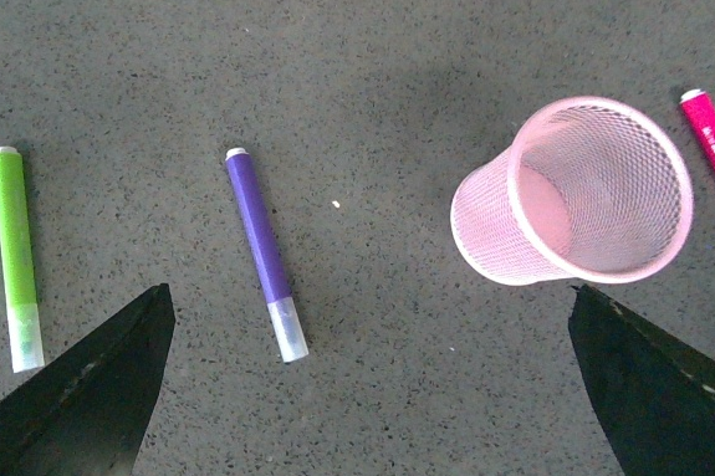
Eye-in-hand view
Question: After turning the picture upside down, would the purple pen seen at (289, 331) end up nearer the top edge than the pink pen seen at (698, 106)?
(1) yes (2) no
Answer: 1

Question: Moving the pink pen seen at (698, 106) only sideways to close the gap with the purple pen seen at (289, 331), does it go right or left?
(1) left (2) right
Answer: 1

Question: Suppose the frame were flipped horizontally; would the pink pen seen at (698, 106) then be rightward of the purple pen seen at (289, 331)?
(1) no (2) yes
Answer: 1

